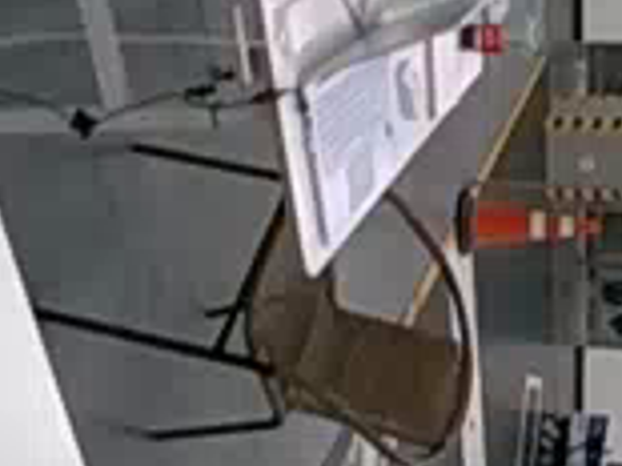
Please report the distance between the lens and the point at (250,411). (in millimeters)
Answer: 2708 mm.
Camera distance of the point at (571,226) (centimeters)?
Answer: 502.6 cm.
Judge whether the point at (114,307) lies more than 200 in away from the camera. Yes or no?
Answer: No.
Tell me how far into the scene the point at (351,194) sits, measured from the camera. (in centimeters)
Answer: 133.0 cm.
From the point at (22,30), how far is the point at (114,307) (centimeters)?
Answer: 64.3 cm.
